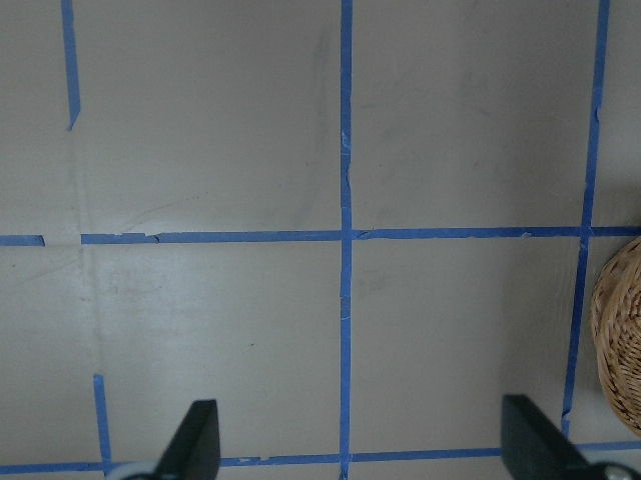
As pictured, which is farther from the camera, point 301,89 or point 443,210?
point 443,210

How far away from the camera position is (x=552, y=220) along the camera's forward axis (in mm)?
454

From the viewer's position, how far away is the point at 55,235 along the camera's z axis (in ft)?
1.42

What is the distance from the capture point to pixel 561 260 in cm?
46.2

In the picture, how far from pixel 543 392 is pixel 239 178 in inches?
15.01

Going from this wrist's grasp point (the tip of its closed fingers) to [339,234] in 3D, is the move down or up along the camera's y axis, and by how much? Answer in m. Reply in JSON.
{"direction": "up", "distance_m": 0.063}

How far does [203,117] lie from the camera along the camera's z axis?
0.42 m

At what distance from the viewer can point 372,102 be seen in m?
0.42

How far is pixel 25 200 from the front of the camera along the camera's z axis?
426 mm

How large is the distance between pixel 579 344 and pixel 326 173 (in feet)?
1.03

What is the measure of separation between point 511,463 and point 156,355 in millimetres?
392

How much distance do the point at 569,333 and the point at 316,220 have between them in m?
0.28

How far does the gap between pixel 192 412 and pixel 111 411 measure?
0.39m

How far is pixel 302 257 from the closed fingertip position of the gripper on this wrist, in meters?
0.29

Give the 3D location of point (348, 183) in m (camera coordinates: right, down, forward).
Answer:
(0.024, -0.053, 0.437)

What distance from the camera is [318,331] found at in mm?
463

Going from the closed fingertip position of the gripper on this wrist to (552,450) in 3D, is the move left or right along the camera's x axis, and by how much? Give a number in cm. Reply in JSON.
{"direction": "right", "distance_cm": 4.4}

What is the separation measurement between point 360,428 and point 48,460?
1.055 ft

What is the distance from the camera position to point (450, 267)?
1.500ft

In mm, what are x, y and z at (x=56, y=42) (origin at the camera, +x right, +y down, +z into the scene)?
(-231, -172, 402)

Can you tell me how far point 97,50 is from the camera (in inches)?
15.94

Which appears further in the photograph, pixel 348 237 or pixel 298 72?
pixel 348 237

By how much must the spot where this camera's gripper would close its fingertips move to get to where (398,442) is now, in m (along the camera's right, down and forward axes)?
(0.068, 0.156, 0.330)

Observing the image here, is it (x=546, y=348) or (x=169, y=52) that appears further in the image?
(x=546, y=348)

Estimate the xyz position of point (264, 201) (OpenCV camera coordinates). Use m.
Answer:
(-0.054, -0.036, 0.436)
